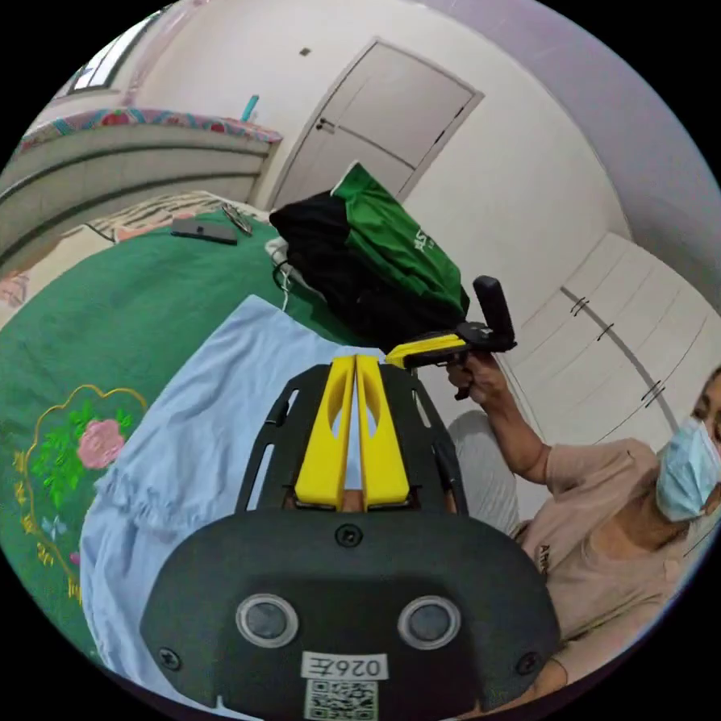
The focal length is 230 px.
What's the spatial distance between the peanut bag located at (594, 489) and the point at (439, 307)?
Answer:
This image doesn't seem to have a peanut bag in it.
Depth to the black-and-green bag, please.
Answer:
It's roughly 15.7 inches from the lens.
